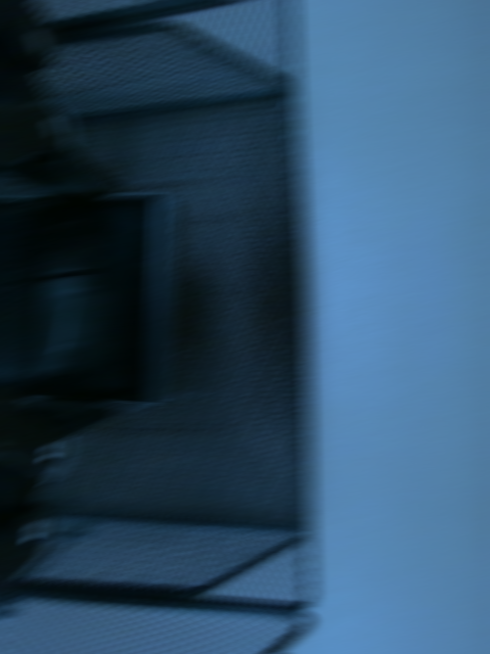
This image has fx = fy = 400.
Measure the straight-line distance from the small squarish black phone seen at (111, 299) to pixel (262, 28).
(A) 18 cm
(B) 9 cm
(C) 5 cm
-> A
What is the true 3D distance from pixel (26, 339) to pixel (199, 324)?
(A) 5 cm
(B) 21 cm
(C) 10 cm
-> C
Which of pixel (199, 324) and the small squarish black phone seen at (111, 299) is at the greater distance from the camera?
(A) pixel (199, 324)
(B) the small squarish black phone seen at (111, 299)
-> A
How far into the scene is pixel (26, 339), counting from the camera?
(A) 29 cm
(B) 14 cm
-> B
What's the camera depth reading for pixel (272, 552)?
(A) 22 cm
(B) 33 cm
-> A
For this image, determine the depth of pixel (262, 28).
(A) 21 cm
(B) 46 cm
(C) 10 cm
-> A
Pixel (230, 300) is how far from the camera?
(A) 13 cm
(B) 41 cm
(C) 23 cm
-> C
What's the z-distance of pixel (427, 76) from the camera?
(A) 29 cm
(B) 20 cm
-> B
